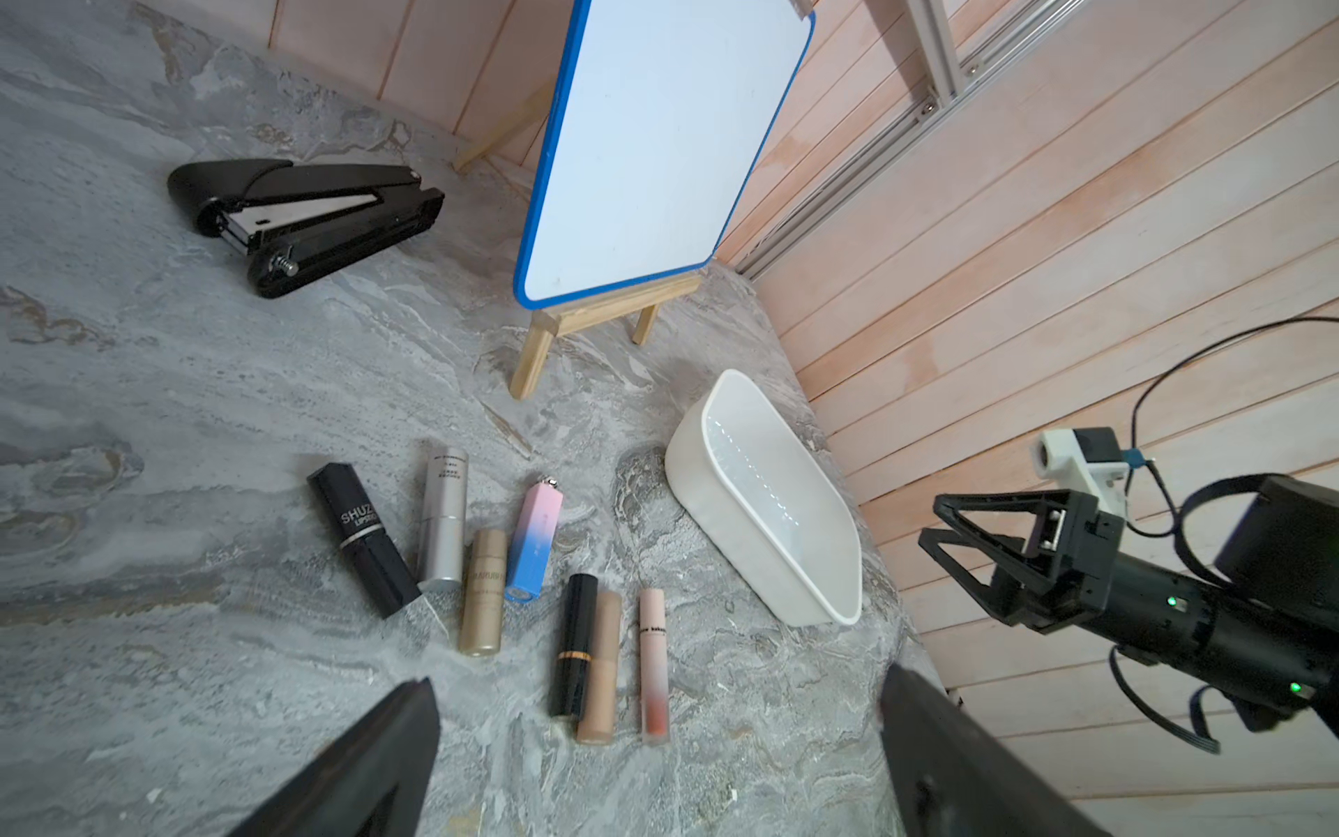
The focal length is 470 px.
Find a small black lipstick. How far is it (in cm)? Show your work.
Position in the image: (365, 542)
Edges: (323, 467), (400, 608)
Apparent size = √((400 - 323)² + (608 - 467)²) = 161 px
Actual size ≈ 7.5 cm
Depth = focal length × actual size / apparent size = 470 × 7.5 / 161 = 21.9 cm
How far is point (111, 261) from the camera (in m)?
0.220
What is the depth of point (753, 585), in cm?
44.4
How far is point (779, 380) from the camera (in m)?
0.736
